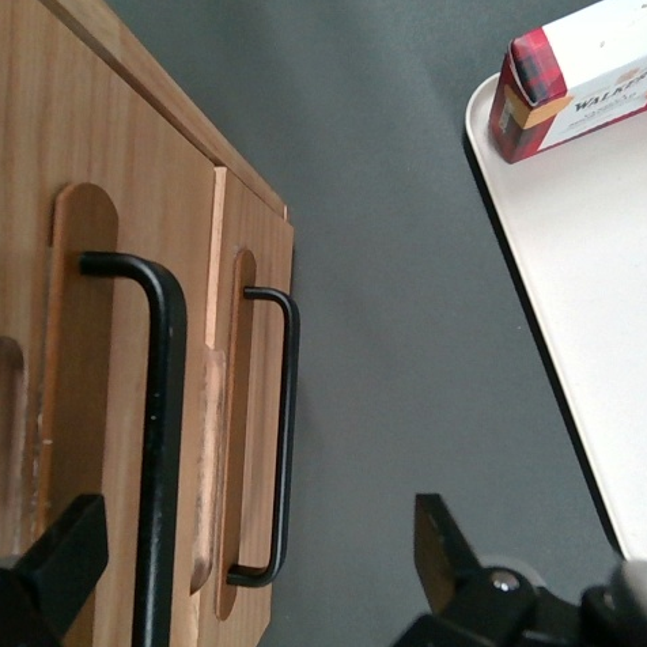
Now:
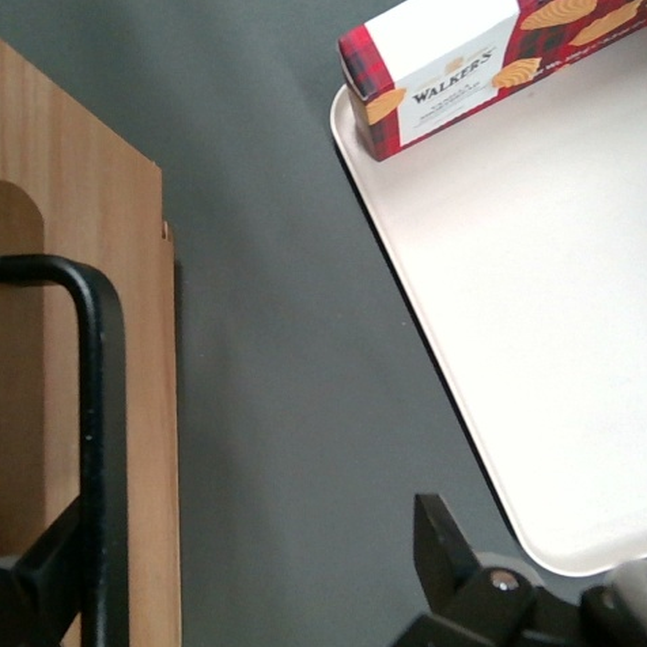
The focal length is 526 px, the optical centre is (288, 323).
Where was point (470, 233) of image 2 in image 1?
[598, 243]
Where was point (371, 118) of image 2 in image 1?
[528, 123]
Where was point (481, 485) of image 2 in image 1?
[584, 493]
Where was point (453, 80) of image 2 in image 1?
[617, 91]
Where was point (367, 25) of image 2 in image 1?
[545, 28]
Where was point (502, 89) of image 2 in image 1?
out of view
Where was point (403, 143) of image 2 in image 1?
[540, 147]
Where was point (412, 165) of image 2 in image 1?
[543, 170]
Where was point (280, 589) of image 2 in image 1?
[370, 573]
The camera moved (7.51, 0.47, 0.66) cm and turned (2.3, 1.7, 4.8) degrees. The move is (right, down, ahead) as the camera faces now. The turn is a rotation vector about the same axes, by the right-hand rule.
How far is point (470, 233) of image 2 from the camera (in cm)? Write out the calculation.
Match in image 1: (598, 243)
Lens distortion: small
With the camera's turn undone = (598, 243) rotated by (-2.3, -1.7, -4.8) degrees = (569, 241)
Disparity in x = 569 - 470 = 99 px
Pixels from centre = 569 - 288 = 281 px
Depth = (focal length * move right - pixels from centre * move ahead) / disparity = (526 * 7.51 - 281 * 0.66) / 99 = (3950.26 - 185.46) / 99 = 3764.8 / 99 = 38.0 cm
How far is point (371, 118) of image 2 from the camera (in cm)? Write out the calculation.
Match in image 1: (528, 123)
Lens distortion: small
With the camera's turn undone = (528, 123) rotated by (-2.3, -1.7, -4.8) degrees = (490, 131)
Disparity in x = 490 - 371 = 119 px
Pixels from centre = 490 - 288 = 202 px
Depth = (focal length * move right - pixels from centre * move ahead) / disparity = (526 * 7.51 - 202 * 0.66) / 119 = (3950.26 - 133.32) / 119 = 3816.94 / 119 = 32.1 cm
